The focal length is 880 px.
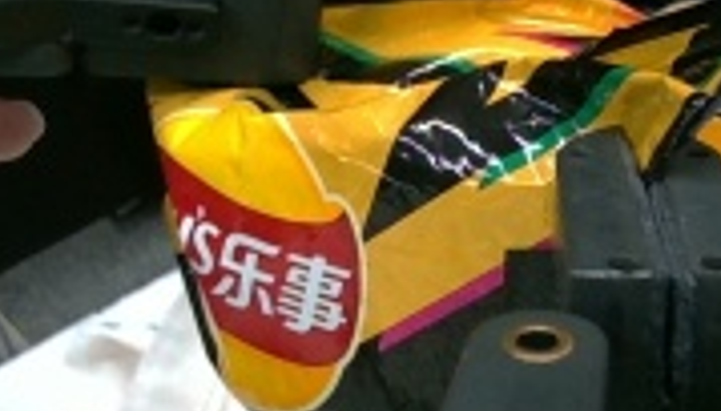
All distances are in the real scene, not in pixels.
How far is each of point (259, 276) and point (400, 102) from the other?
4.0 centimetres

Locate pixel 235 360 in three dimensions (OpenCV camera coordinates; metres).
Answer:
(-0.022, 0.029, 0.177)

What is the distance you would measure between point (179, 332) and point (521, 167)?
0.738ft

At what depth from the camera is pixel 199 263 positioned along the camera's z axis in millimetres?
172

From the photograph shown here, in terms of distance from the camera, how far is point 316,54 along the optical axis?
6.63 inches

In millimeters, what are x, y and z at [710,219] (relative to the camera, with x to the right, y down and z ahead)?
(35, 2, 83)

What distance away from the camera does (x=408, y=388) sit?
0.15 meters

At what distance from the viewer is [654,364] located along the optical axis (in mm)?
76

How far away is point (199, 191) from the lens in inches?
6.54

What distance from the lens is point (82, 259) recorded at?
4.862ft

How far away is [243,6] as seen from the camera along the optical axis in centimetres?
15.9

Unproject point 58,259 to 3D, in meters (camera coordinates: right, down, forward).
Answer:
(-0.453, 0.080, 1.496)

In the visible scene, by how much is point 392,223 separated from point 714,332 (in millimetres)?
75

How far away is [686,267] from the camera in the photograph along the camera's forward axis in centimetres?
7.5

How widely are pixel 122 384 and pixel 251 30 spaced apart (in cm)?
24.4

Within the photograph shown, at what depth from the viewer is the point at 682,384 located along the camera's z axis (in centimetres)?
7.6

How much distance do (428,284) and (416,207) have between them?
0.01 m
